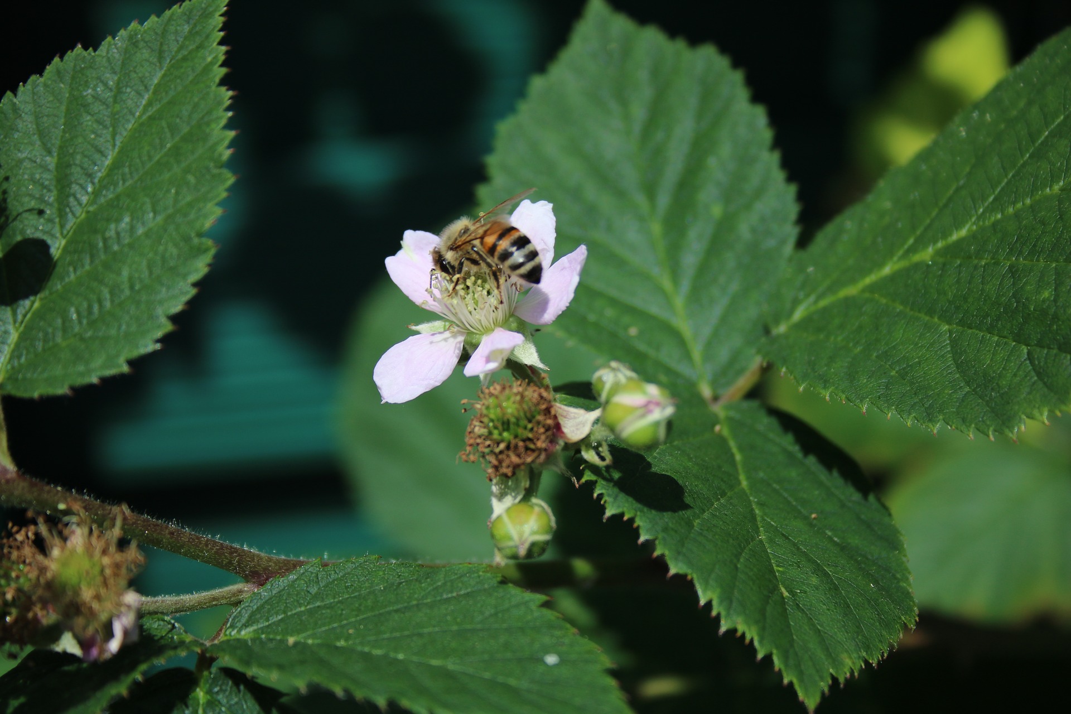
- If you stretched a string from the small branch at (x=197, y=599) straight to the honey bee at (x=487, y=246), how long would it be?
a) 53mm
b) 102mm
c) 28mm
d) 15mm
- a
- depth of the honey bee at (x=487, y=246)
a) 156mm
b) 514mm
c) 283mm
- a
